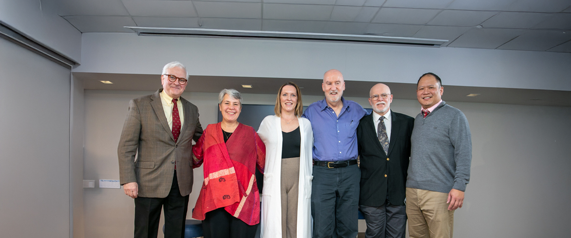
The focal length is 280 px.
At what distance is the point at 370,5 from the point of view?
8.82ft

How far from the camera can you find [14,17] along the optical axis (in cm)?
233

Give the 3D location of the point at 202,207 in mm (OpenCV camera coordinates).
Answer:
(-610, 653, 2104)

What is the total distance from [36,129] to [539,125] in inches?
269

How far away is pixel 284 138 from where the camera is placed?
2242 mm

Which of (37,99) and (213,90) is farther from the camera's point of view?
(213,90)

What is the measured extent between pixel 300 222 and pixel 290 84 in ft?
3.56

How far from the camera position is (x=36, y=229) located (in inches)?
108

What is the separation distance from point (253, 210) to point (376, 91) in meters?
1.41

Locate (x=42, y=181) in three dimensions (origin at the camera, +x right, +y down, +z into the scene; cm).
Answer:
(-241, 62, 282)

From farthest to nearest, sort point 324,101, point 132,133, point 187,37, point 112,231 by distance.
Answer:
point 112,231
point 187,37
point 324,101
point 132,133

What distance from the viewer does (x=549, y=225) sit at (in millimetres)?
4543

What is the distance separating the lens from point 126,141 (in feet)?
6.82

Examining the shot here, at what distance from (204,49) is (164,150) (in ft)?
5.44

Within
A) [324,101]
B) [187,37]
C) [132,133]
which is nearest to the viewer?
[132,133]

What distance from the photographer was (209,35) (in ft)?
11.0

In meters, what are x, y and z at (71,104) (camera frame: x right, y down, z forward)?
(-2.51, -0.18, 3.34)

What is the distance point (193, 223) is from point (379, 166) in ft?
6.06

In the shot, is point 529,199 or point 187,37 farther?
point 529,199

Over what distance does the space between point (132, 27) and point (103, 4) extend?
0.40m

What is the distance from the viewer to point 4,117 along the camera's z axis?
7.88 feet

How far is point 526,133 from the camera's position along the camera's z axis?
4.65 m

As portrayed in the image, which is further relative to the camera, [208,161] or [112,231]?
[112,231]
